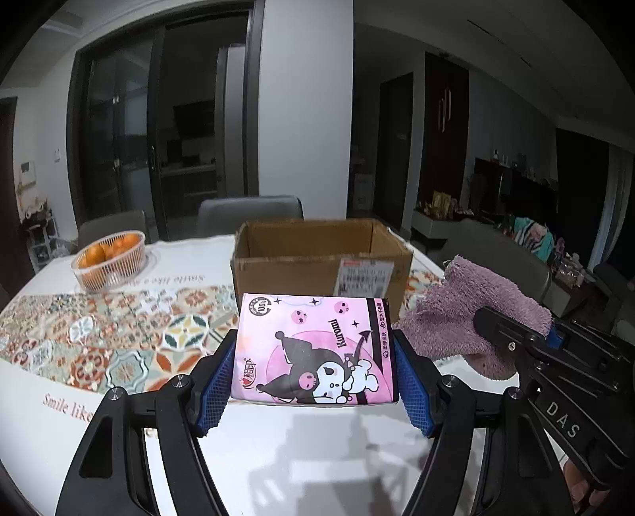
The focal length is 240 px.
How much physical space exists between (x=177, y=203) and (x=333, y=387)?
3.691m

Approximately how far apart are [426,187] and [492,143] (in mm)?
1302

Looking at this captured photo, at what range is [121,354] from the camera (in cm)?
29.7

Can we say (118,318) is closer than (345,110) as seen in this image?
Yes

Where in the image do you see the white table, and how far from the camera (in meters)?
(317, 444), 0.220 meters

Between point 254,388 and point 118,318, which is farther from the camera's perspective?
point 118,318

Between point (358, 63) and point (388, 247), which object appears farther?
point (358, 63)

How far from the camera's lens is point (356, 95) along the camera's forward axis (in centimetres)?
306.5

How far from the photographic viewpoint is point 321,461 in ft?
0.664

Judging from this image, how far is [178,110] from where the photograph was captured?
2552mm

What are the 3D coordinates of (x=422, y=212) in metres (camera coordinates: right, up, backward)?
(1.147, 0.612, -2.376)

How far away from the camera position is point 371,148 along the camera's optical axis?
3396mm

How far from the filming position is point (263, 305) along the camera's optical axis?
111 mm

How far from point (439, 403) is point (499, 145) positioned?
144.52 inches

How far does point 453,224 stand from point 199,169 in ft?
10.666

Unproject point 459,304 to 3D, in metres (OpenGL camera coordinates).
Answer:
(0.099, -0.024, -0.144)

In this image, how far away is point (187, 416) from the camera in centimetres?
5.9

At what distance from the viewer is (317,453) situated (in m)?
0.211
